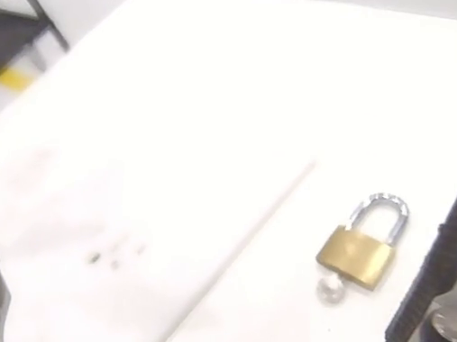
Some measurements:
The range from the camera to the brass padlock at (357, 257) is 31 centimetres.
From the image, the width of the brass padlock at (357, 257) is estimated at 4 centimetres.
